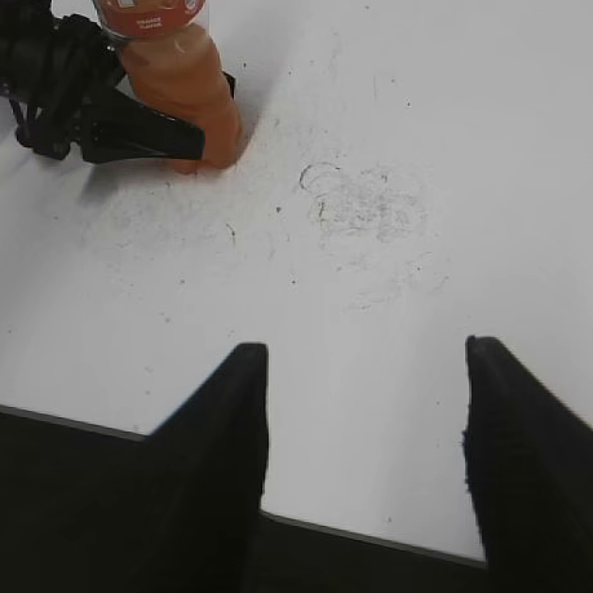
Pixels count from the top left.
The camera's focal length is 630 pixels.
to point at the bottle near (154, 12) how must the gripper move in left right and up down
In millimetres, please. That's 100 millimetres left and 54 millimetres up.
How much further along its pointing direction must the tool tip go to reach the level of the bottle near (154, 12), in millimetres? It's 240 millimetres.
